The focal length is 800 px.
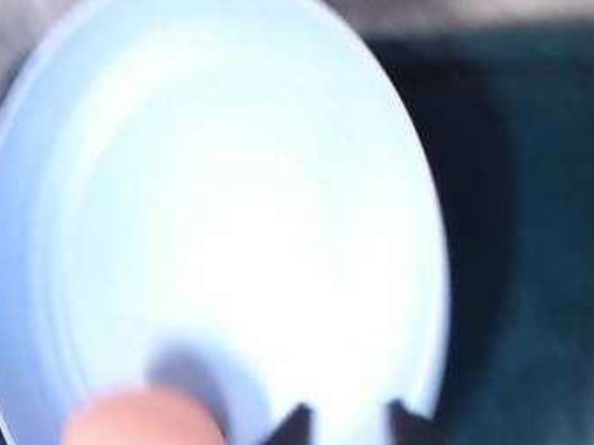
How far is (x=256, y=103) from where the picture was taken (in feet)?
0.862

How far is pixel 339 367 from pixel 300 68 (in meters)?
0.093

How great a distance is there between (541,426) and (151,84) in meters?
0.172

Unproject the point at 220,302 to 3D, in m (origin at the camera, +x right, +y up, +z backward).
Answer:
(-0.026, -0.027, -0.277)

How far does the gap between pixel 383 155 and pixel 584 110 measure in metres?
0.055

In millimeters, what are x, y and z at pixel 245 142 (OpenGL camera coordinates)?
(-17, 26, -268)

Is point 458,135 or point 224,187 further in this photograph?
point 224,187

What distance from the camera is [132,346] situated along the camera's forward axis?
30.2cm

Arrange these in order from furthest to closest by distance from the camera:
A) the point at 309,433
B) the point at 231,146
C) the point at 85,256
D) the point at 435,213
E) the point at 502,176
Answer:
the point at 85,256 > the point at 231,146 > the point at 502,176 > the point at 435,213 > the point at 309,433

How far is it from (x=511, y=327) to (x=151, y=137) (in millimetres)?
145

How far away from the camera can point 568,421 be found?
21.0cm

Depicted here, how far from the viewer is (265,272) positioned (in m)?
0.266

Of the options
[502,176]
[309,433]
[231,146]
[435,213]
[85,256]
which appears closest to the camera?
[309,433]

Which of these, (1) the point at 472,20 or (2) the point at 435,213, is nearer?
(2) the point at 435,213

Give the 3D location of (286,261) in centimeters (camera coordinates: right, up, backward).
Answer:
(-0.3, -1.3, -26.0)

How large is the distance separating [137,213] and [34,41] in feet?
0.336

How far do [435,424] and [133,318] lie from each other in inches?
4.88

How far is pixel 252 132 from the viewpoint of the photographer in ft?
0.871

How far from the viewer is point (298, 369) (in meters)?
0.258

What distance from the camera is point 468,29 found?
0.229 metres

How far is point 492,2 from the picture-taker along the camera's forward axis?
0.748ft

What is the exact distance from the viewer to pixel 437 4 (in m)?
0.238

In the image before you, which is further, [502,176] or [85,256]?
[85,256]
